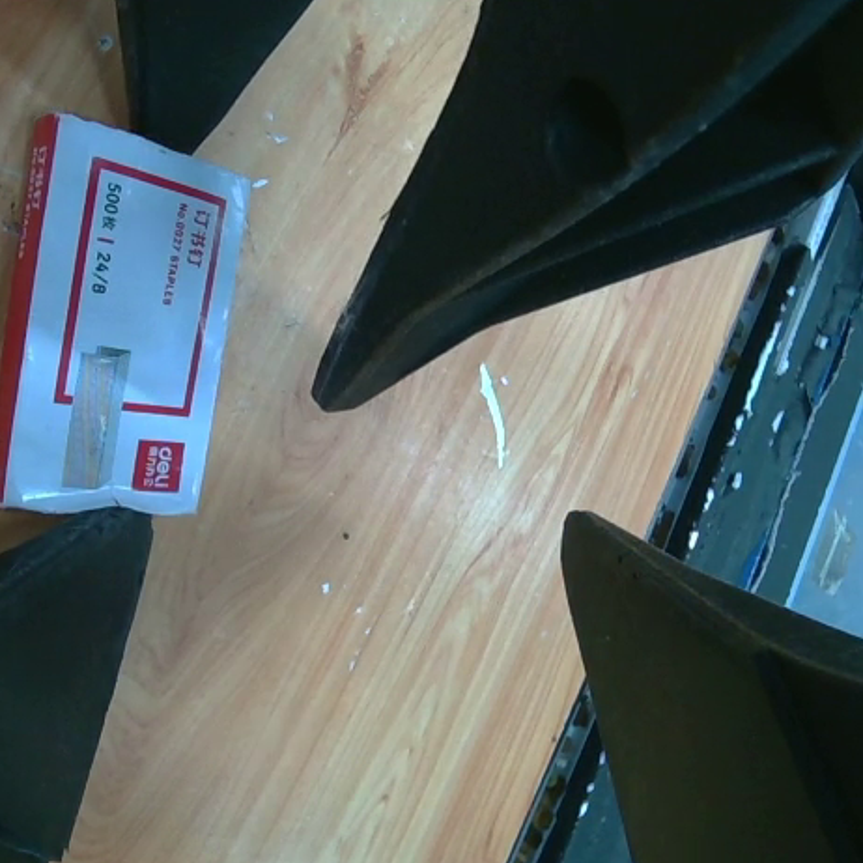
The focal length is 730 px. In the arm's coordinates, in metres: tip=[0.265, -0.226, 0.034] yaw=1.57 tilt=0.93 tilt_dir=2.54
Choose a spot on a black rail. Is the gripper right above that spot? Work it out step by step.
Black rail: at (789, 346)
Spot straight below the gripper: (271, 488)
Gap right in the picture ≈ 0.292 m
Gap up in the picture ≈ 0.031 m
Picture right, in the arm's axes = (cos(yaw), sin(yaw)) = (cos(1.57), sin(1.57)) = (0.001, 1.000)
Picture up, in the arm's axes = (-sin(yaw), cos(yaw)) = (-1.000, 0.001)
Move = gap right × picture right + gap up × picture up = 0.292 × (0.001, 1.000) + 0.031 × (-1.000, 0.001) = (-0.031, 0.292) m
Goal = tip + move = (0.265, -0.226) + (-0.031, 0.292) = (0.234, 0.066) m
Distance to move = √((-0.031)² + 0.292²) = 0.294 m
Lined up (within 0.02 m)? 0.294 ≥ 0.02, so no
